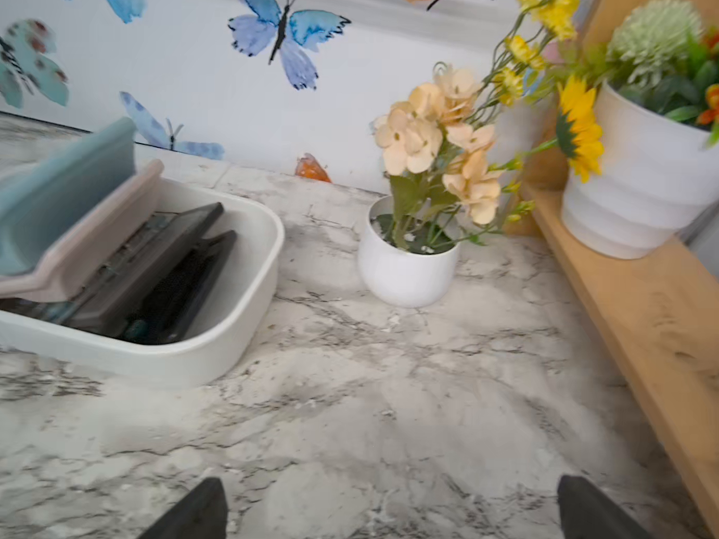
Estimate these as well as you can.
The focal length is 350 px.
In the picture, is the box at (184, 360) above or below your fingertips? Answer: Above
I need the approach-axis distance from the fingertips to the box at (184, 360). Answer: 4.9 inches
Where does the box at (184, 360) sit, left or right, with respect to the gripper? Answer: Left
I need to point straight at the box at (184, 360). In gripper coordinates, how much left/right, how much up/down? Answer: Left by 5.2 inches, then down by 1.8 inches
